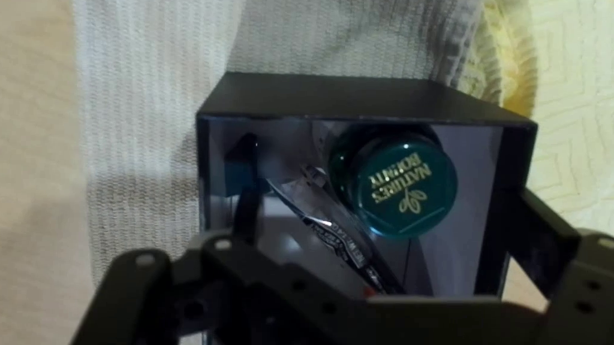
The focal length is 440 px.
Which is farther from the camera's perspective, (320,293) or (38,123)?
(38,123)

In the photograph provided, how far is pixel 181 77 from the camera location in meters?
0.243

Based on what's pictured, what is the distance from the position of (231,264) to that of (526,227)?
0.097 metres

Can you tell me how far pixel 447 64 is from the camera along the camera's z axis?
0.804ft

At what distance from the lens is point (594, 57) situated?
0.264m

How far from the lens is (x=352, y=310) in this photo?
3.39 inches

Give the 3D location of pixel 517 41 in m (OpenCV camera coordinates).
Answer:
(0.116, -0.073, 0.242)

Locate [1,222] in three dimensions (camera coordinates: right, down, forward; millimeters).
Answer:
(-187, 31, 268)

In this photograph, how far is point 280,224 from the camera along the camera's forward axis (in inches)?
10.95

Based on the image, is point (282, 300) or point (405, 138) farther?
point (405, 138)

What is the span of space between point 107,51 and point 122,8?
0.025 meters

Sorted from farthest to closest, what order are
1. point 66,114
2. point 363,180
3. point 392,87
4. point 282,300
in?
point 66,114, point 392,87, point 363,180, point 282,300

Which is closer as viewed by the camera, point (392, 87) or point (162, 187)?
point (392, 87)

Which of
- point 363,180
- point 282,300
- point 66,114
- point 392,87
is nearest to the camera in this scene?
point 282,300

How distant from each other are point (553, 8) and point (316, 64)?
0.454 feet

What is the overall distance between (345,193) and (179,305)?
83 millimetres

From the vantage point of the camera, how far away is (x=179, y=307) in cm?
11.3

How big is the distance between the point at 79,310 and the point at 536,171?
1.042 feet

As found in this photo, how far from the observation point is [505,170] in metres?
0.175

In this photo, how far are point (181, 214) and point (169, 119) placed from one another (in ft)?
0.201

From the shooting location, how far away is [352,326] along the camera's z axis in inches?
3.16

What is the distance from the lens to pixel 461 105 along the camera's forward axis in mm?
185

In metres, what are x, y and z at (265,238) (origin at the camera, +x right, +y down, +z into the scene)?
(-0.027, 0.042, 0.282)
